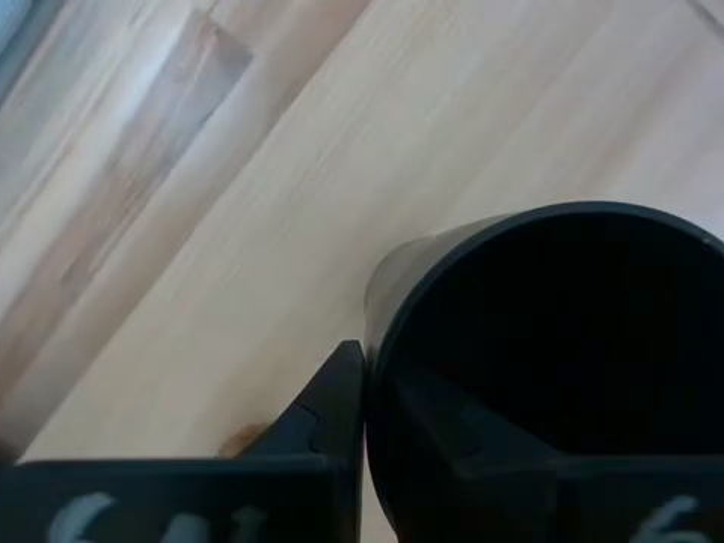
How far apart, point to point, are the surface at (489, 115) and the surface at (47, 41), in mm? Number only.
232
How far apart, point to point, are the surface at (83, 414) and the surface at (199, 288), in mm? Number only.
87
How far apart, point to point, are the surface at (306, 296) and the surface at (128, 157), in mm? Number only.
127
how far away is the surface at (47, 41) from the camera in this shot
Answer in mm. Number only.
244
How far from the camera would you say the surface at (128, 157) is, in mm? Number only.
258
What distance separates the surface at (199, 288) from the camera, in mm? Number only.
231
The surface at (306, 296) is how far from the camera, in mm? Number only.
239
Compute the depth of the surface at (145, 178) in camera coordinates. Answer in mm. Number only.
261
